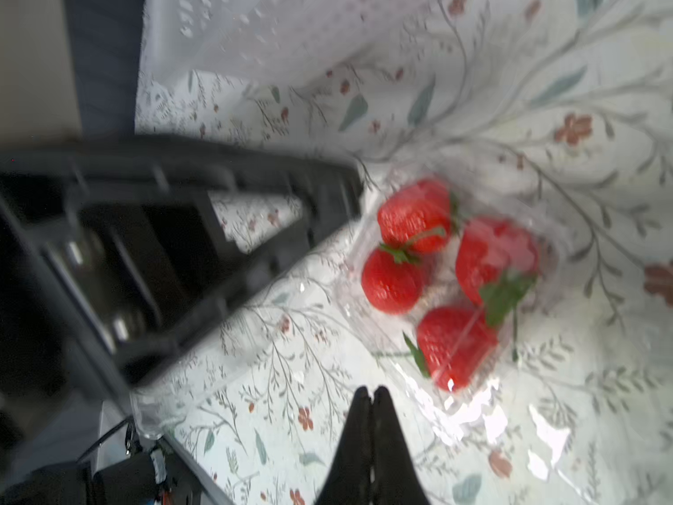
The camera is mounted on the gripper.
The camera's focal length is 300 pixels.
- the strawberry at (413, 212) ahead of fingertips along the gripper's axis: 8.8 cm.
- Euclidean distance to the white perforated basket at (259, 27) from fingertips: 19.1 cm.
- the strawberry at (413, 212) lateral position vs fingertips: 2.0 cm right.
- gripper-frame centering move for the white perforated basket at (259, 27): 6.8 cm left; 11.0 cm up.
